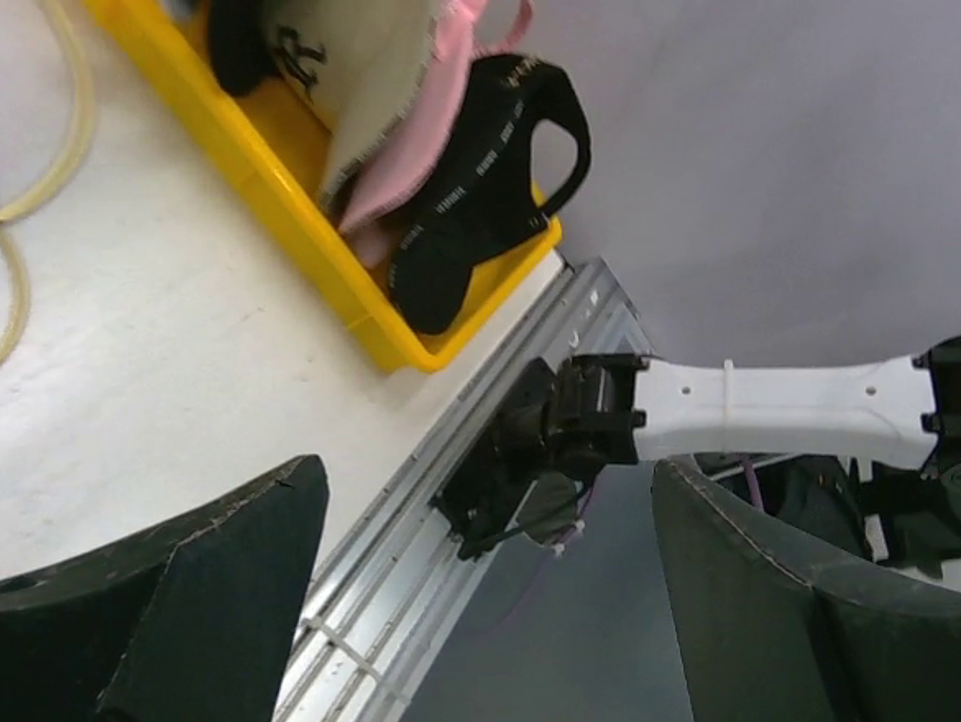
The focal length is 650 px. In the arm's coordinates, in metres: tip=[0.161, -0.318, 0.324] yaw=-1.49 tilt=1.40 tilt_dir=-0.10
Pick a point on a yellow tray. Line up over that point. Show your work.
Yellow tray: at (247, 147)
Spot straight below the gripper: (102, 599)
Gap right in the image ≈ -0.003 m
Gap up in the image ≈ 0.275 m
Image right, in the arm's axes = (cos(yaw), sin(yaw)) = (cos(-1.49), sin(-1.49)) = (0.081, -0.997)
Image up, in the arm's axes = (-sin(yaw), cos(yaw)) = (0.997, 0.081)
Move = gap right × image right + gap up × image up = -0.003 × (0.081, -0.997) + 0.275 × (0.997, 0.081) = (0.274, 0.025) m
Goal = tip + move = (0.161, -0.318) + (0.274, 0.025) = (0.435, -0.293) m
Length of the move = √(0.274² + 0.025²) = 0.275 m
Lined up already (within 0.02 m)? 0.275 ≥ 0.02, so no
